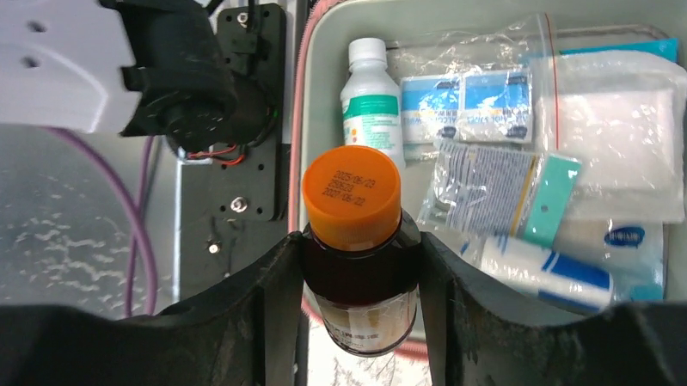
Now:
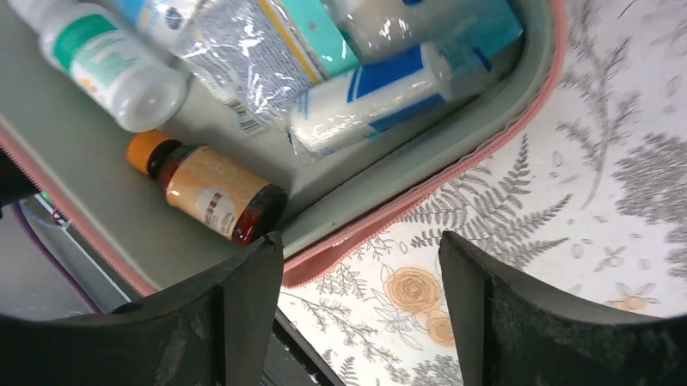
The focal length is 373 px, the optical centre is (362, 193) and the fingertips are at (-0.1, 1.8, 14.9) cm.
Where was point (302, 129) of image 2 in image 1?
[492, 258]
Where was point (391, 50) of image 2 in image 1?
[581, 257]
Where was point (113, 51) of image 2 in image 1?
[386, 131]
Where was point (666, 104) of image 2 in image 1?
out of view
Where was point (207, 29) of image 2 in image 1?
[481, 160]
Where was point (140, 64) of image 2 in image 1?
[394, 150]
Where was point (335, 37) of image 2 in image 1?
[551, 223]
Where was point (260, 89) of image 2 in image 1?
[473, 210]
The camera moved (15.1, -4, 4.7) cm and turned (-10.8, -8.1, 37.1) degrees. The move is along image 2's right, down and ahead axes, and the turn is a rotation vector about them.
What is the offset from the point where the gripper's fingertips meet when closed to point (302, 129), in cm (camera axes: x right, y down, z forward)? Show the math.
Match in image 1: (492, 258)
Lens distortion: small
Without the rotation = (492, 258) rotated by (10.8, 8.1, -37.1) degrees = (544, 78)
Parallax in x = 544 - 302 = 242 px
Pixels from centre = 544 - 362 = 182 px
Depth = (focal length * move right - pixels from centre * move ahead) / parallax = (373 * 15.1 - 182 * 4.7) / 242 = (5632.3 - 855.4) / 242 = 4776.9 / 242 = 19.7 cm
Right of the camera = (x - centre x) * depth / focal length = (302 - 362) * 19.7 / 373 = -3.2 cm
Down from the camera = (y - centre y) * depth / focal length = (129 - 193) * 19.7 / 373 = -3.4 cm
From the fingertips = (right, down, depth) - fingertips = (-3.2, -3.4, 19.7) - (-0.1, 1.8, 14.9) = (-3.1, -5.2, 4.8) cm
If I closed now, would that point be between the fingertips? no
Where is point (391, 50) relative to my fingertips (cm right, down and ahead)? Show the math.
Match in image 1: (581, 257)
Lens distortion: small
Without the rotation = (581, 257) rotated by (10.8, 8.1, -37.1) degrees = (632, 13)
Parallax in x = 632 - 391 = 241 px
Pixels from centre = 632 - 362 = 270 px
Depth = (focal length * move right - pixels from centre * move ahead) / parallax = (373 * 15.1 - 270 * 4.7) / 241 = (5632.3 - 1269) / 241 = 4363.3 / 241 = 18.1 cm
Right of the camera = (x - centre x) * depth / focal length = (391 - 362) * 18.1 / 373 = 1.4 cm
Down from the camera = (y - centre y) * depth / focal length = (50 - 193) * 18.1 / 373 = -6.9 cm
From the fingertips = (right, down, depth) - fingertips = (1.4, -6.9, 18.1) - (-0.1, 1.8, 14.9) = (1.5, -8.7, 3.2) cm
If I closed now, would that point be between the fingertips? no
